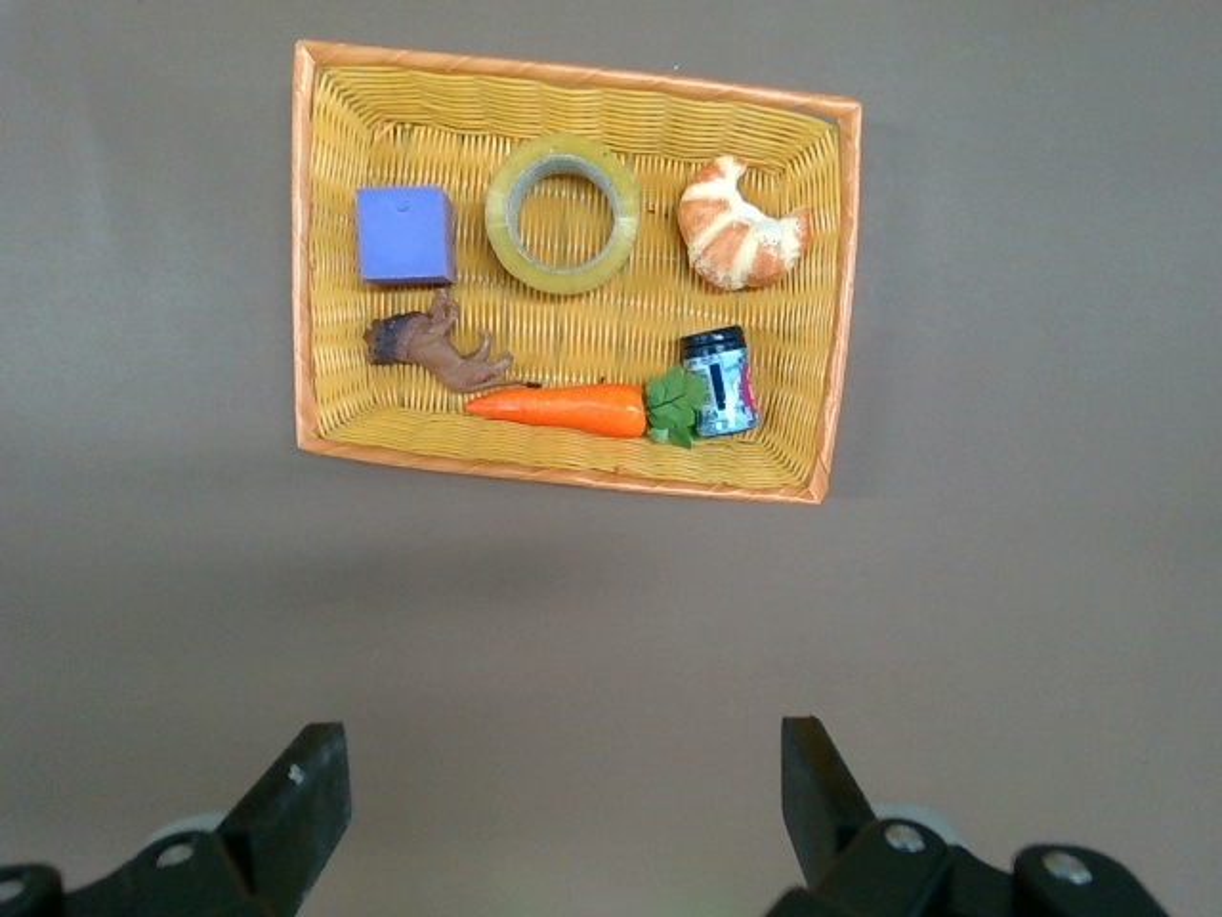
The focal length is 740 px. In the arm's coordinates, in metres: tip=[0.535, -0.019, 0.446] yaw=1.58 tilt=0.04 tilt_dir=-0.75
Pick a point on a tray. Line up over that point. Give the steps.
Tray: pixel (571, 470)
Where the gripper would land: (608, 468)
Gap right in the picture ≈ -0.027 m
Gap up in the picture ≈ -0.001 m
Picture right, in the arm's axes = (cos(yaw), sin(yaw)) = (cos(1.58), sin(1.58)) = (-0.009, 1.000)
Picture up, in the arm's axes = (-sin(yaw), cos(yaw)) = (-1.000, -0.009)
Move = gap right × picture right + gap up × picture up = -0.027 × (-0.009, 1.000) + (-0.001) × (-1.000, -0.009) = (0.001, -0.027) m
Goal = tip + move = (0.535, -0.019) + (0.001, -0.027) = (0.536, -0.046) m
Length of the move = √(0.001² + (-0.027)²) = 0.027 m
Already lined up (within 0.02 m)? 0.027 ≥ 0.02, so no
